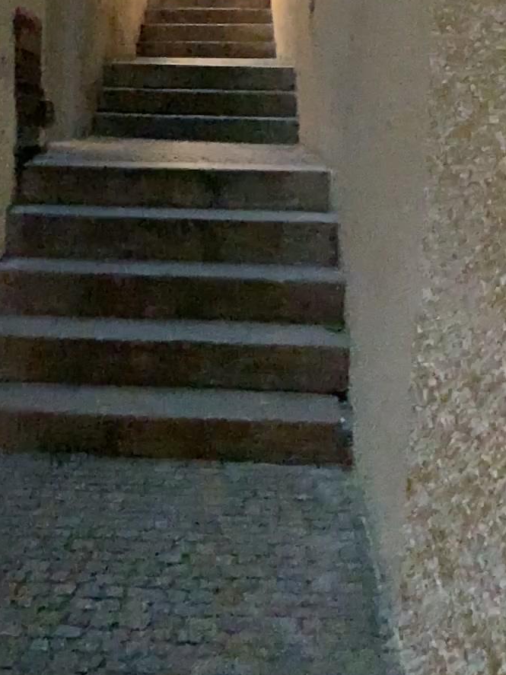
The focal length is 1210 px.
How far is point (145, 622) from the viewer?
112 inches

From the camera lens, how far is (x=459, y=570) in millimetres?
2051

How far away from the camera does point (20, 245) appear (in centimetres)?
478

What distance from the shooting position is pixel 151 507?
3482mm

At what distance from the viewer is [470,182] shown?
6.83ft

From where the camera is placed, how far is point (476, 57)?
79.0 inches

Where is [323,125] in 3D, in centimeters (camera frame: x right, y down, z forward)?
(29, -86, 492)

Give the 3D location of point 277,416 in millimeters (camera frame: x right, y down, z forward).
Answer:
(75, 248, 3920)

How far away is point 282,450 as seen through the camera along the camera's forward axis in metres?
4.02

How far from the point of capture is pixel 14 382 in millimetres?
4192

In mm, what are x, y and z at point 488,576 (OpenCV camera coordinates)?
(335, 338, 1813)

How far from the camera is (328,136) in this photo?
15.3ft
